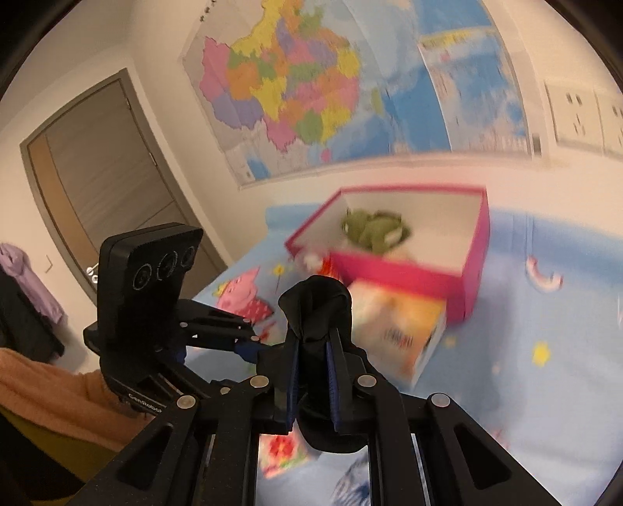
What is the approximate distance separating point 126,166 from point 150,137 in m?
0.24

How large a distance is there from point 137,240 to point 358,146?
41.8 centimetres

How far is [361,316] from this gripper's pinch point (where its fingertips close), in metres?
0.13

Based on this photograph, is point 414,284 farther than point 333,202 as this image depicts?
No

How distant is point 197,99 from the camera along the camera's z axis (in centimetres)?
64.0

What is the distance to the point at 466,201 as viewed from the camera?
29.3 cm

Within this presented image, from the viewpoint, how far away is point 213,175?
97.5 centimetres

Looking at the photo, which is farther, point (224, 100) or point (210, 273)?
point (210, 273)

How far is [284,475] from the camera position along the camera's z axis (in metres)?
0.17

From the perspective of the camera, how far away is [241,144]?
66.5cm

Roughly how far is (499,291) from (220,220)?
4.429 feet

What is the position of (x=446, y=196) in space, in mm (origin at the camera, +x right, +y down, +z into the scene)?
(203, -118, 313)

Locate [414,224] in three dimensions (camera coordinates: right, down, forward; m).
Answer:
(0.180, -0.089, 0.396)

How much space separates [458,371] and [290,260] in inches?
15.99

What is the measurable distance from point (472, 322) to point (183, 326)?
0.987 feet

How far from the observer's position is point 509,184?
25.0 cm

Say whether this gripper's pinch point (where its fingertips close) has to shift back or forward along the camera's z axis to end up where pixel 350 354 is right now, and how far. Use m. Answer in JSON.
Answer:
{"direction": "back", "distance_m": 0.035}

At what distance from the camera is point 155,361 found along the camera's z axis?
12.0cm

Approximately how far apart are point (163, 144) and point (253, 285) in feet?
4.45

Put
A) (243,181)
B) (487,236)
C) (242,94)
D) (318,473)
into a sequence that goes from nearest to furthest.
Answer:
(318,473) < (487,236) < (242,94) < (243,181)

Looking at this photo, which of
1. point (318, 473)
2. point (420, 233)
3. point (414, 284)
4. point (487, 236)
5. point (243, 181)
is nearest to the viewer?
point (318, 473)

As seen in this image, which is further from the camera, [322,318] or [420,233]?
[420,233]

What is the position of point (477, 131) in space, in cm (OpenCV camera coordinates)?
(23.6, -20.5, 23.9)

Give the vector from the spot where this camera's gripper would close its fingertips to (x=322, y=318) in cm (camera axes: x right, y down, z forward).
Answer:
(0.3, -1.5, -1.3)

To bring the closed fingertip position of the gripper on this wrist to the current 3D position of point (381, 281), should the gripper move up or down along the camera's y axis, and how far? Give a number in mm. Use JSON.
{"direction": "up", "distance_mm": 27}

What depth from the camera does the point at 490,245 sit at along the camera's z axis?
30.4 centimetres

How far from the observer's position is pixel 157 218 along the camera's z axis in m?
1.26
